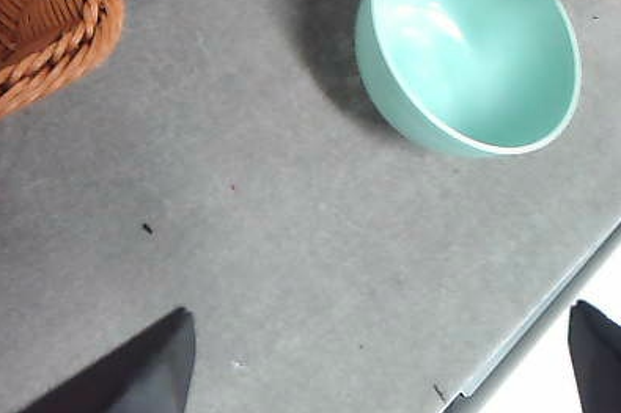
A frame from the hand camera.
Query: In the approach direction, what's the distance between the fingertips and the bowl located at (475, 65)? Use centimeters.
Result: About 29.0 cm.
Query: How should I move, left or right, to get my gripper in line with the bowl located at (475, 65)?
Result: Right.
